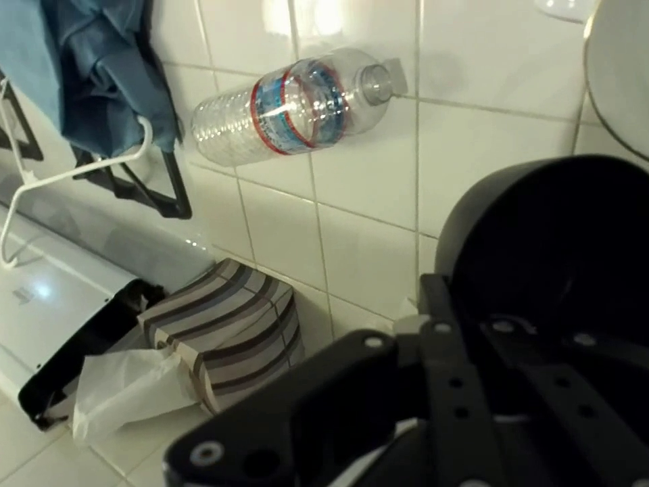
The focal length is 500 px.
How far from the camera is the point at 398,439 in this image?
3.64 inches

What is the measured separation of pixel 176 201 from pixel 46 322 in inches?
7.95

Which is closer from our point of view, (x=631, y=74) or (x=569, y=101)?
(x=631, y=74)

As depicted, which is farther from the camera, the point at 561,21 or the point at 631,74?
the point at 561,21

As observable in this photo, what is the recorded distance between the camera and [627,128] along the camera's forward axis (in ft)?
0.60

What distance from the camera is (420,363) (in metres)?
0.11

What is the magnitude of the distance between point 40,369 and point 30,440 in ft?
0.36

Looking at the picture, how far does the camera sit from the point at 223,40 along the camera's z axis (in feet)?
1.50

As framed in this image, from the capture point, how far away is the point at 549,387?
0.09 m

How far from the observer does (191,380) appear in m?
0.53

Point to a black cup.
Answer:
(571,237)

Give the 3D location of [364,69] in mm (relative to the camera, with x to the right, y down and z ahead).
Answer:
(27, -117, 332)

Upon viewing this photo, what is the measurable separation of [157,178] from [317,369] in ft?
1.98

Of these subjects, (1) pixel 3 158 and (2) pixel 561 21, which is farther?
(1) pixel 3 158

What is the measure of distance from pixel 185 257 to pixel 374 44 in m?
0.45

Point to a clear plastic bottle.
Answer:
(302, 104)

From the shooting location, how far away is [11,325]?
597 mm

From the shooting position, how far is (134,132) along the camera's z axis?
0.53m

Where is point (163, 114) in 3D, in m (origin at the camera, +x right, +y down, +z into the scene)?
(-0.169, -0.136, 0.537)
